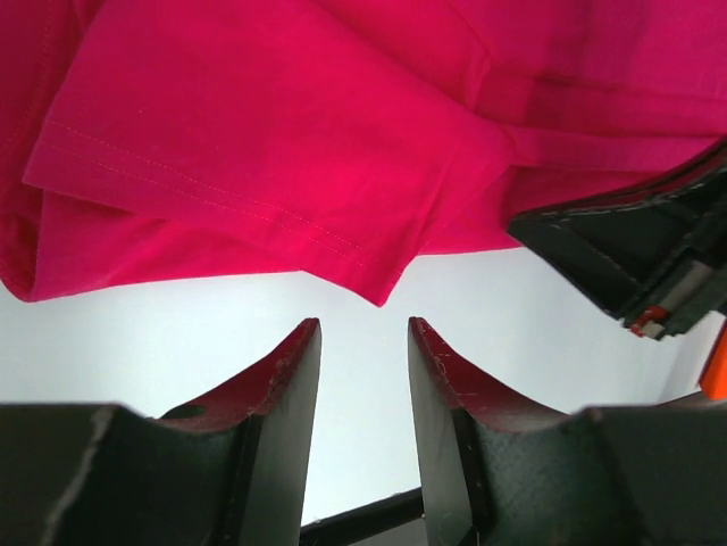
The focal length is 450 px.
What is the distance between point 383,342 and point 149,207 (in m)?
0.169

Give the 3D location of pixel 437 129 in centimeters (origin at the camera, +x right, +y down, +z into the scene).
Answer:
(3.7, -7.0, 21.7)

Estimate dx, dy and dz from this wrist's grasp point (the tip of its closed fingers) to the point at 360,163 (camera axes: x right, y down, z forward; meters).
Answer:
(0.001, -0.068, 0.056)

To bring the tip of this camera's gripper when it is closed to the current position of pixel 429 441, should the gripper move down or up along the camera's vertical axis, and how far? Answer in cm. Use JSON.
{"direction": "down", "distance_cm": 2.2}

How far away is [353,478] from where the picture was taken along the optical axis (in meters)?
0.327

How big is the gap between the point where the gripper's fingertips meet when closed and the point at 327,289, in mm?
106

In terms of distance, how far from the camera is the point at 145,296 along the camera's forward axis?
0.209m

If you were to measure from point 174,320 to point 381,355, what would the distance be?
0.433 ft

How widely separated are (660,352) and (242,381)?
53.6cm

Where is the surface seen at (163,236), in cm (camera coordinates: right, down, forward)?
(-8.5, -1.6, 18.8)

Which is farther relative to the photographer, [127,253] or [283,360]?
[127,253]

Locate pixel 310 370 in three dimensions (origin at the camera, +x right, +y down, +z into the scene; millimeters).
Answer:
(-15, 27, 124)

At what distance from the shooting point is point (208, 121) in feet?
0.557

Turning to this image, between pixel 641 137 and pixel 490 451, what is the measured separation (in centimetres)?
34.7

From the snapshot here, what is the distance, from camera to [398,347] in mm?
297

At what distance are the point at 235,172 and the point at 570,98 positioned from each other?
8.50 inches

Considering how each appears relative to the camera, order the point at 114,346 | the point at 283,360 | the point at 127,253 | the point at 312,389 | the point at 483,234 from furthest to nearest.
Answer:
the point at 483,234, the point at 114,346, the point at 127,253, the point at 312,389, the point at 283,360

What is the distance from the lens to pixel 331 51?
184 millimetres

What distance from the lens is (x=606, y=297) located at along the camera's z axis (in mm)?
230

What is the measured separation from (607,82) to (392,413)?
26.7 cm

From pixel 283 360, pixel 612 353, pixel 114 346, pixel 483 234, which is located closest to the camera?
pixel 283 360

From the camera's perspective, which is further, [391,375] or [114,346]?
[391,375]

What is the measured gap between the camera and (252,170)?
18.4 centimetres

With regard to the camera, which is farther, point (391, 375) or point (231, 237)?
point (391, 375)

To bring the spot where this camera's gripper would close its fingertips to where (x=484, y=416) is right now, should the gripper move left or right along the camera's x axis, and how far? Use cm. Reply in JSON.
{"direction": "right", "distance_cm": 2.1}

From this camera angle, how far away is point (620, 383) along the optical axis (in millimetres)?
471

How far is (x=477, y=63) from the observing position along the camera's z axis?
0.757 feet
